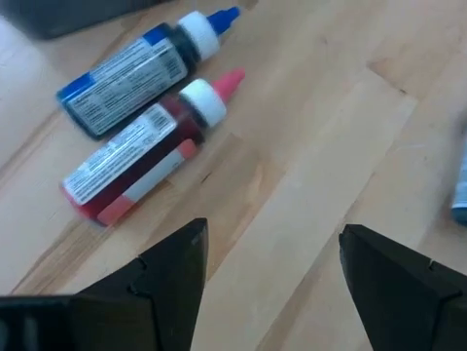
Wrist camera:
**What is the longest measurement of the red-tipped bottle near (160, 140)?
Options: 0.172 metres | 0.058 metres | 0.084 metres | 0.120 metres**
0.120 metres

**Is the breadth of the red-tipped bottle near (160, 140) smaller than 0.015 metres?
Options: No | Yes**
No

